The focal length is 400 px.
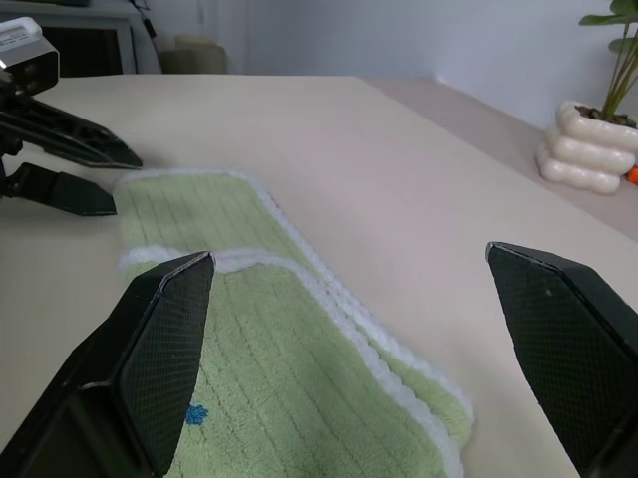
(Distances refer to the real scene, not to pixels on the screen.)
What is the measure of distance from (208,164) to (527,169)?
0.386m

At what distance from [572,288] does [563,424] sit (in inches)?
0.98

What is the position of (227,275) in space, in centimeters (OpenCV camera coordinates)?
(-5.7, 2.4, 25.2)

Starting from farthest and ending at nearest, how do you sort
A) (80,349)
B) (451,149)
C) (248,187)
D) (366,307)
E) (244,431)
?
(451,149)
(248,187)
(366,307)
(244,431)
(80,349)

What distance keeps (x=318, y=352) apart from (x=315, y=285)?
0.179 ft

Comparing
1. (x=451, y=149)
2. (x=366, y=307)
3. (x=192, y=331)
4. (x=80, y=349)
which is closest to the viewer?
(x=80, y=349)

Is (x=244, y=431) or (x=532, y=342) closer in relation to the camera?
(x=532, y=342)

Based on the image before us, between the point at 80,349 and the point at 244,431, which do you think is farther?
the point at 244,431

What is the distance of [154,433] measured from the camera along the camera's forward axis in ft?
0.209

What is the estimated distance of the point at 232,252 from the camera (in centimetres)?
27.3

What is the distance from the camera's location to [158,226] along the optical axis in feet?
0.943

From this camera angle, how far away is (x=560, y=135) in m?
0.462

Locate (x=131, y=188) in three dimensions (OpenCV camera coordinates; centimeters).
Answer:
(-15.5, -4.1, 32.4)

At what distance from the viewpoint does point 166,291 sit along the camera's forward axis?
0.235 feet

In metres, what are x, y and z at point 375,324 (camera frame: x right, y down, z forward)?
(0.035, 0.051, 0.232)

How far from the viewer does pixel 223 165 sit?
380 mm

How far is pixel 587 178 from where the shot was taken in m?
0.458

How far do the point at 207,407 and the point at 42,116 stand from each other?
0.185 meters

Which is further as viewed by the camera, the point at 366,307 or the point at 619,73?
the point at 619,73

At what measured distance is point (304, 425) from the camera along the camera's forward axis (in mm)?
176

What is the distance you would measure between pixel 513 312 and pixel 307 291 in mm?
168

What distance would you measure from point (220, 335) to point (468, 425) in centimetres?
13.4

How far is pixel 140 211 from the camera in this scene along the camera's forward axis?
11.80 inches
